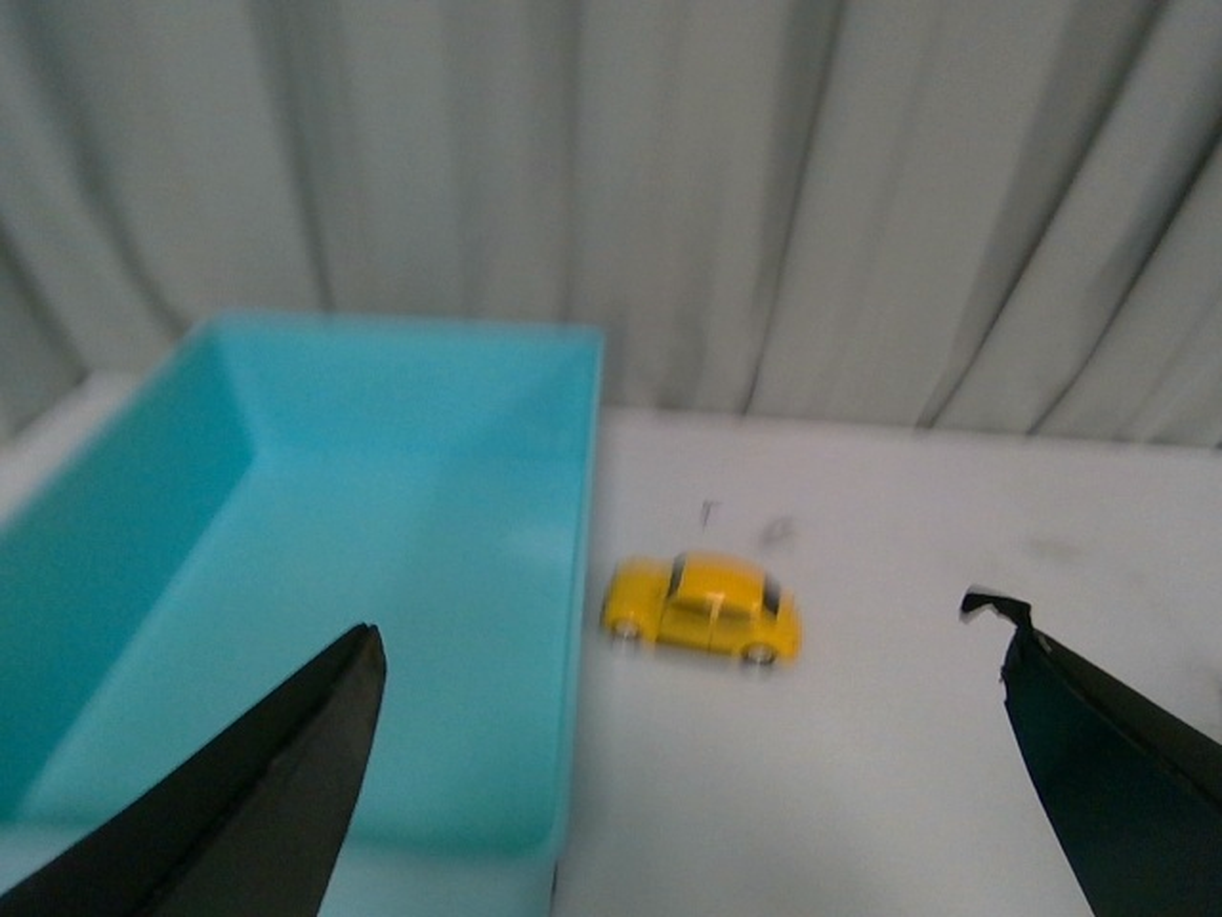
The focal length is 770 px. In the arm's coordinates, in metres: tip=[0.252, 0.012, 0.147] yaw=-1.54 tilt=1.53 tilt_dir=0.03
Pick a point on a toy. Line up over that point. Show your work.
Toy: pixel (711, 602)
Where the gripper would land: below the picture
Offset right in the picture: about 0.052 m
Offset up in the picture: about 0.213 m
Picture right, in the arm's axes = (cos(yaw), sin(yaw)) = (cos(-1.54), sin(-1.54)) = (0.031, -1.000)
Picture up, in the arm's axes = (-sin(yaw), cos(yaw)) = (1.000, 0.031)
Move = offset right * picture right + offset up * picture up = 0.052 * (0.031, -1.000) + 0.213 * (1.000, 0.031) = (0.215, -0.045) m
New position = tip + move = (0.252, 0.012) + (0.215, -0.045) = (0.467, -0.033) m
Length of the move = sqrt(0.215^2 + (-0.045)^2) = 0.220 m
Already lined up (within 0.02 m)? 0.220 >= 0.02, so no
